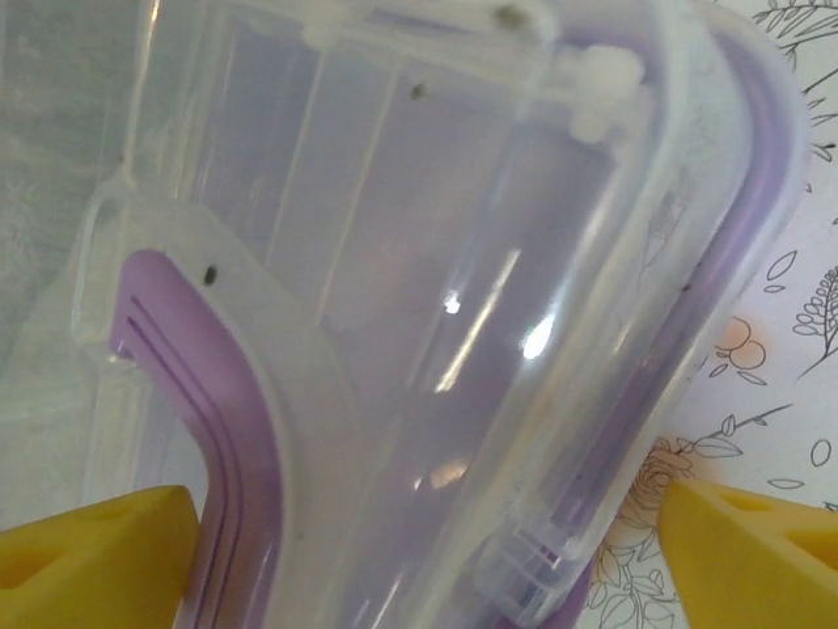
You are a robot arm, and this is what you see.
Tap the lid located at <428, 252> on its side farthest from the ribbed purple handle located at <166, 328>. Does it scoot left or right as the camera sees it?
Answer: Left
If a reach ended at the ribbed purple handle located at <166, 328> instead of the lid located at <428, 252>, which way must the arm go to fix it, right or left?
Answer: Right
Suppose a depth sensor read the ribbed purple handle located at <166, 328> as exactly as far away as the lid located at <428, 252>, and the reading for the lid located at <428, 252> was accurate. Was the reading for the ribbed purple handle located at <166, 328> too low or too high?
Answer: Too high
